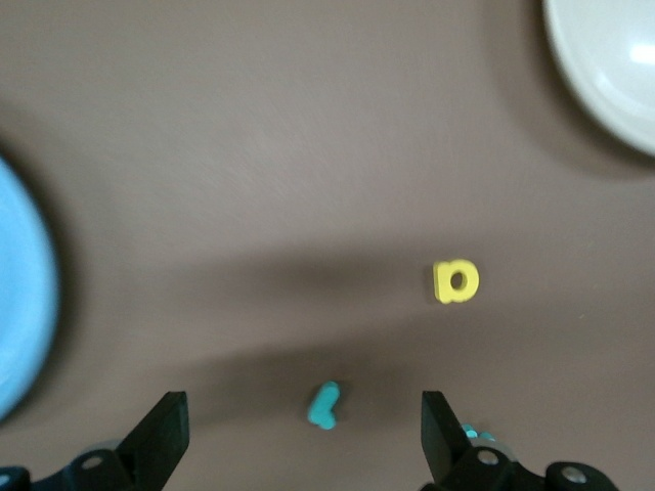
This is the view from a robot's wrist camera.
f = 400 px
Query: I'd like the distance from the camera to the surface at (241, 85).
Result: It's roughly 0.221m from the lens.
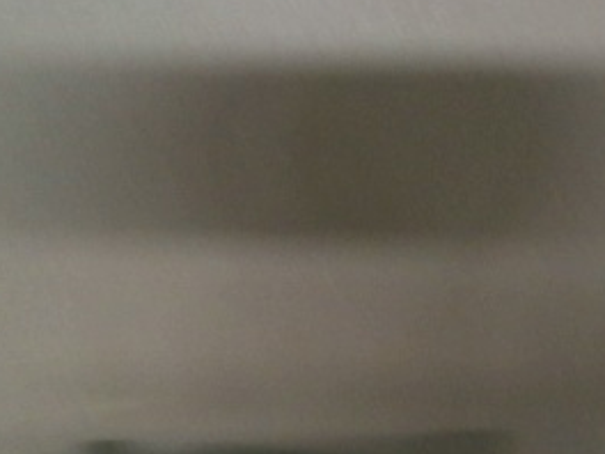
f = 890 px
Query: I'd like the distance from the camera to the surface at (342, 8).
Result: It's roughly 0.143m from the lens.
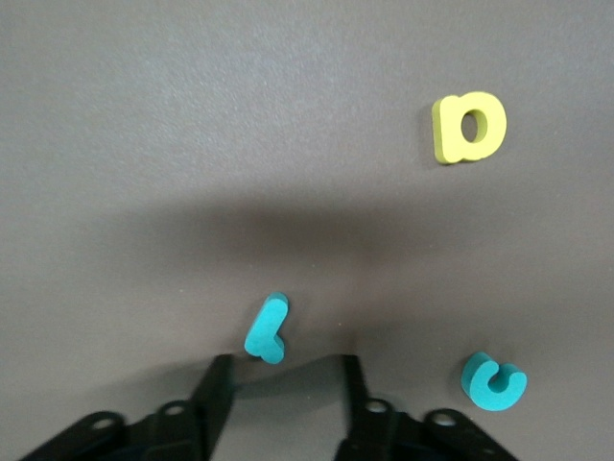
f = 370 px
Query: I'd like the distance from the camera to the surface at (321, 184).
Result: It's roughly 0.143m from the lens.
